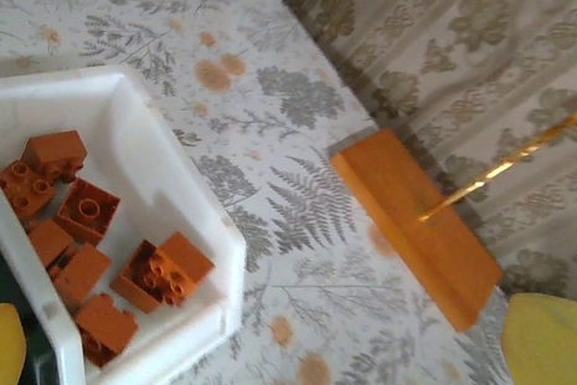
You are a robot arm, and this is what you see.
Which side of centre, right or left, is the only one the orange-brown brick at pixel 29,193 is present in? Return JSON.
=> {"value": "left"}
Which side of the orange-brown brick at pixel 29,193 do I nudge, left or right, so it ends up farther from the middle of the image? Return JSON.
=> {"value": "right"}
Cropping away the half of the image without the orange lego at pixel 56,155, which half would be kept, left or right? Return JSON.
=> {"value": "left"}
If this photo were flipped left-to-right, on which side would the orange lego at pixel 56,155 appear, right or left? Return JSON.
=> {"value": "right"}
